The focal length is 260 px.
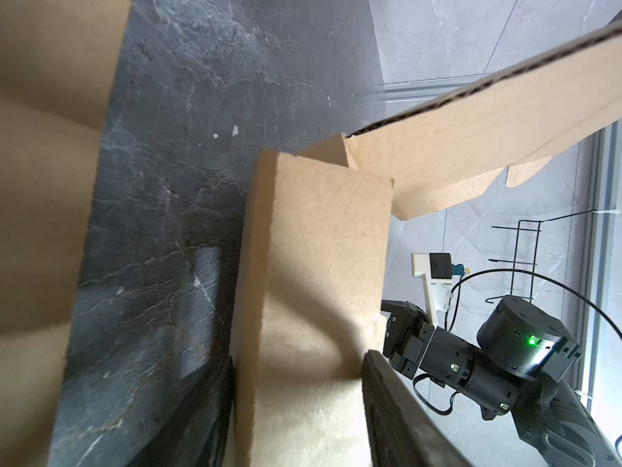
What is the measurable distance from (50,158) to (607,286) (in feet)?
2.891

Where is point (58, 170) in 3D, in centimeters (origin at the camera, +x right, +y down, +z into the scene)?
(-6.8, -1.6, 6.6)

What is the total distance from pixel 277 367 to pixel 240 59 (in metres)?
0.142

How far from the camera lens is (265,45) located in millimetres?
158

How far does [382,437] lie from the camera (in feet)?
0.210

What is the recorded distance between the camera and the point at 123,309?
95 mm

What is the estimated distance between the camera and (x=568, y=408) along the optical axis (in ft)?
0.983

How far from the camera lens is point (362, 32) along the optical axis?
15.26 inches

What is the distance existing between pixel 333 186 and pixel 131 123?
0.244 ft

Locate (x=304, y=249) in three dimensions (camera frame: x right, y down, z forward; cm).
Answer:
(-0.2, 0.4, 8.2)

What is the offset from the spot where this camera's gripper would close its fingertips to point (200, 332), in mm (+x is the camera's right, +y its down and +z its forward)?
(-52, 1, 37)

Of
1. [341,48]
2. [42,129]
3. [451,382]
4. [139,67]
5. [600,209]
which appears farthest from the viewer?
[600,209]

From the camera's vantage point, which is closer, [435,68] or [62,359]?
[62,359]

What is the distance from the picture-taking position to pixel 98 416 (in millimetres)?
91

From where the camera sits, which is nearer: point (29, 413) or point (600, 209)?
point (29, 413)

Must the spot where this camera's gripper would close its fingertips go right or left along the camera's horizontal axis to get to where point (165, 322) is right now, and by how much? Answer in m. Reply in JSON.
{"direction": "left", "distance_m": 0.058}

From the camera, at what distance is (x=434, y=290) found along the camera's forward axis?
34.8 cm

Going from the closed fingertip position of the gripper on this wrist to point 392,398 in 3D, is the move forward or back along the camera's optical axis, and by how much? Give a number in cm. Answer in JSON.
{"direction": "back", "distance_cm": 2.7}

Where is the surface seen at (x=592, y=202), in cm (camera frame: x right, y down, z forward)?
(61.9, -6.4, 60.3)

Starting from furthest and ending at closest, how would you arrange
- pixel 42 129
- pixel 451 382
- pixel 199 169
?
pixel 451 382, pixel 199 169, pixel 42 129

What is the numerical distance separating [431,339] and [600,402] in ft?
1.913

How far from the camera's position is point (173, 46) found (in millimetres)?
100

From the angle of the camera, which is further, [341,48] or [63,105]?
[341,48]

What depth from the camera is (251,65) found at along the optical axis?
0.148m

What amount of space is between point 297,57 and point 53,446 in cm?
23.5

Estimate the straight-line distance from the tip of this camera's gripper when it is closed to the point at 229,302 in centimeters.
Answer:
7.2

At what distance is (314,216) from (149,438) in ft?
0.378
